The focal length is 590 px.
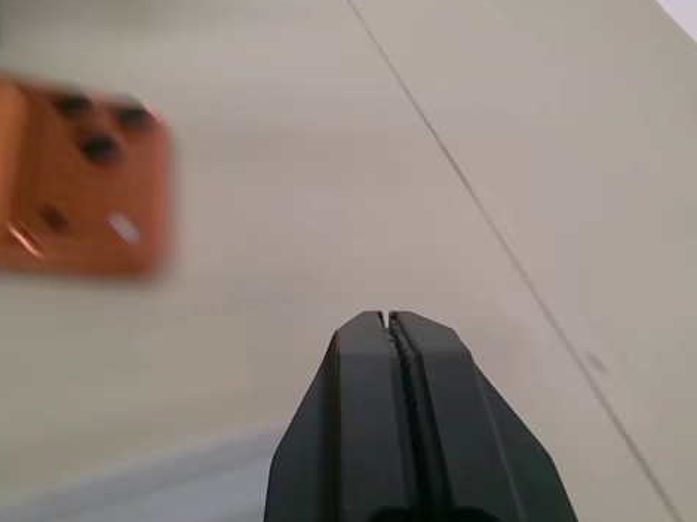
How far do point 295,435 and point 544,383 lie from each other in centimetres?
19.0

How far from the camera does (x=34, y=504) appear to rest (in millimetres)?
139

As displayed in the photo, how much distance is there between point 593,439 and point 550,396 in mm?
23

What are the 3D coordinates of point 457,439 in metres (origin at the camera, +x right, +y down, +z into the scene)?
(0.012, 0.020, 0.065)

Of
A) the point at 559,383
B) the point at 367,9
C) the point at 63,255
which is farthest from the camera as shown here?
the point at 367,9

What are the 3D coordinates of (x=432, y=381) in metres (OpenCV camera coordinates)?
(0.010, 0.015, 0.072)

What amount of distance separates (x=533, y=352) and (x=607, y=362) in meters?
0.040

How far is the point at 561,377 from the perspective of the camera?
239mm

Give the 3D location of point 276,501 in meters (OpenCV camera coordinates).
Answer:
(-0.007, 0.025, 0.059)

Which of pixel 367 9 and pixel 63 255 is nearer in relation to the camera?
pixel 63 255

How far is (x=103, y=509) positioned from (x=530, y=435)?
0.397ft

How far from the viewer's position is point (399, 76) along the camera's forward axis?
32.8cm

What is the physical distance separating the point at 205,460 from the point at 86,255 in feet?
0.235

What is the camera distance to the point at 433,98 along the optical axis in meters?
0.328

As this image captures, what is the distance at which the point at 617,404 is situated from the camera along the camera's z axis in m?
0.242

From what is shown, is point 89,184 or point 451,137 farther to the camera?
point 451,137

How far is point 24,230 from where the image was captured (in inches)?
6.81

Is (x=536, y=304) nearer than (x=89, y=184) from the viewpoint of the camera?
No

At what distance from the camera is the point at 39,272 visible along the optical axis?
176 millimetres

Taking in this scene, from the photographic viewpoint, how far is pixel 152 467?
0.155 metres

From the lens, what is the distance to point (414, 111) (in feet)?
1.025

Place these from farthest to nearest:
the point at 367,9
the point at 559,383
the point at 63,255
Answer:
the point at 367,9
the point at 559,383
the point at 63,255

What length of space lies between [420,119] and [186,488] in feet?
0.730
